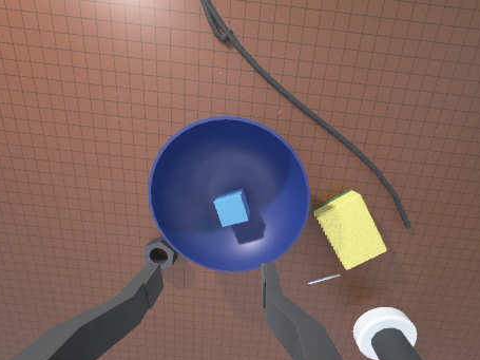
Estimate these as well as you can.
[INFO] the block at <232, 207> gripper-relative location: right by 3 mm / up by 9 mm / forward by 112 mm
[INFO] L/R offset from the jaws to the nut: left by 109 mm
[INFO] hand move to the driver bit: right by 132 mm / down by 115 mm / forward by 138 mm
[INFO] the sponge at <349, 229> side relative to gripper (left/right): right
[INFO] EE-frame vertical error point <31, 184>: up by 26 mm
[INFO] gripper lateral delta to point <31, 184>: left by 268 mm
